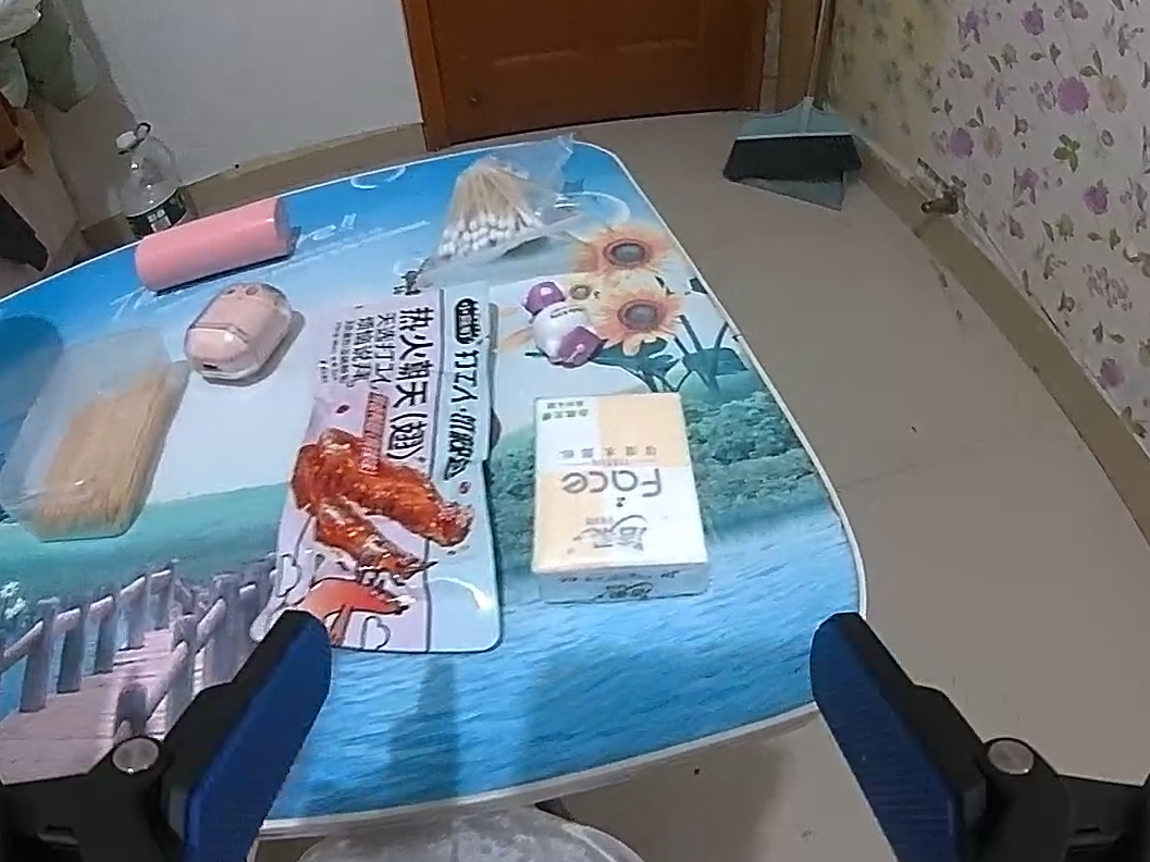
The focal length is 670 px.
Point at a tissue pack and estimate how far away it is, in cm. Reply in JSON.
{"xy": [618, 496], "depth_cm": 18.5}
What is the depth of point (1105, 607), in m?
0.688
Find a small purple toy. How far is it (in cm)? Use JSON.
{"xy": [560, 325], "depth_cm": 24.6}
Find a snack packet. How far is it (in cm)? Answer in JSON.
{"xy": [398, 468], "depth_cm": 21.6}
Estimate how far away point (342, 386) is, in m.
0.239
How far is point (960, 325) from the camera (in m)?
1.051
